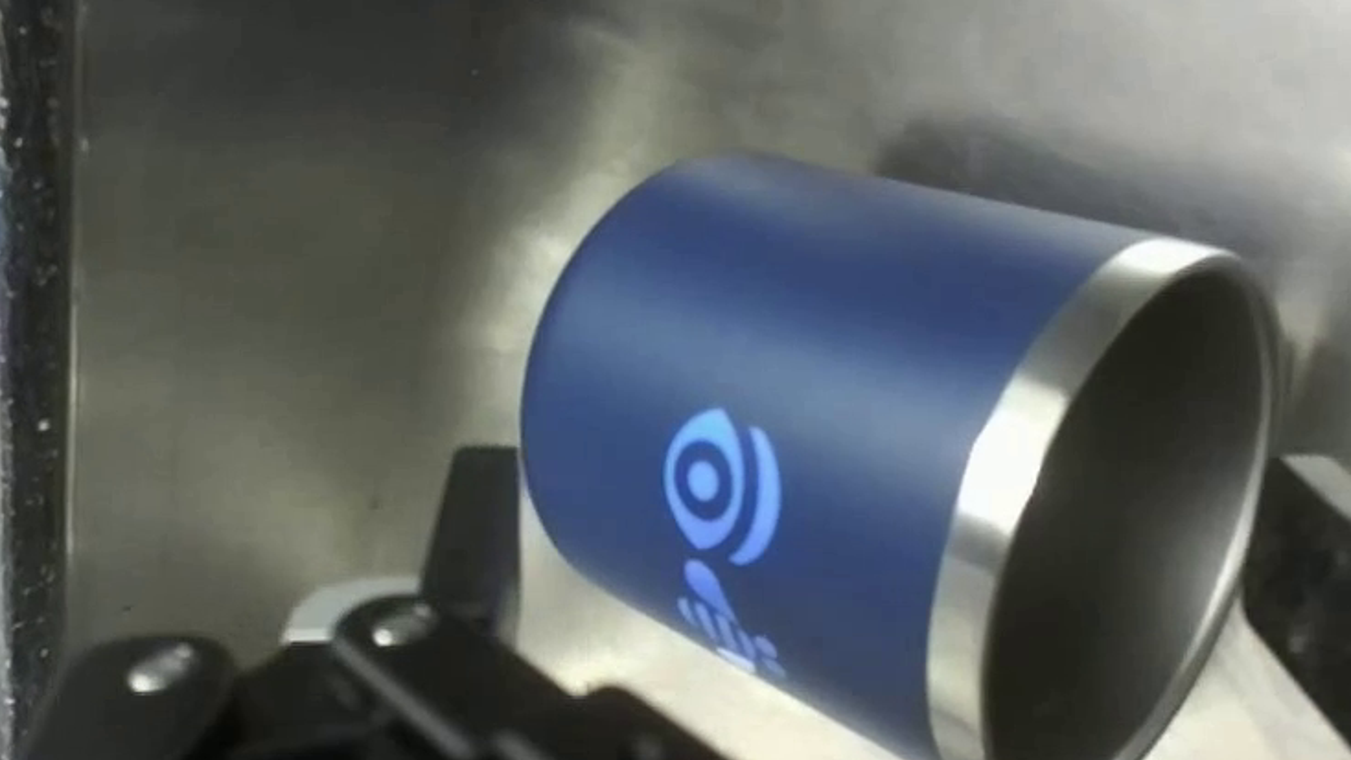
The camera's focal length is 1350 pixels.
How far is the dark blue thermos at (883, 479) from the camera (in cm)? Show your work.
Actual size ≈ 9.1 cm
Edges: (833, 717), (944, 192)
Size in pixels = √((944 − 833)² + (717 − 192)²) = 537 px
Depth = focal length × actual size ÷ size in pixels = 1350 × 9.1 ÷ 537 = 22.9 cm
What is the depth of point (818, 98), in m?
0.309
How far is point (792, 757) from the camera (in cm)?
35.1
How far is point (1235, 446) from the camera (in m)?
0.227
